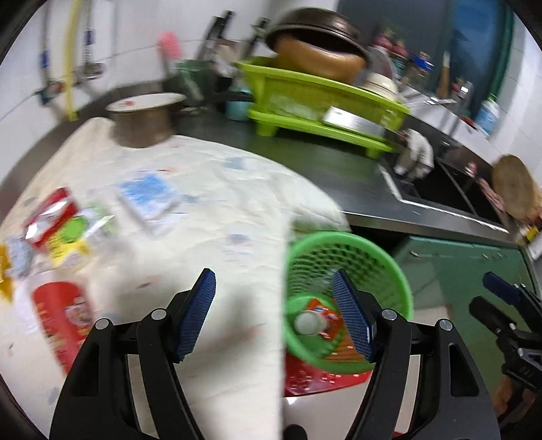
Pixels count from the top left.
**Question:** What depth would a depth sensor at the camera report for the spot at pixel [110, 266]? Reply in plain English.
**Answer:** I'd say 21.4 centimeters.

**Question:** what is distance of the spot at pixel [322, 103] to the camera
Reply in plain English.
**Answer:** It's about 41.5 centimeters away.

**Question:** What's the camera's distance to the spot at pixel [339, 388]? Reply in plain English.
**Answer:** Roughly 40.1 centimeters.

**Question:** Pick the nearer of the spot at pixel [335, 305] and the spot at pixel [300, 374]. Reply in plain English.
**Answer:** The spot at pixel [300, 374] is closest.

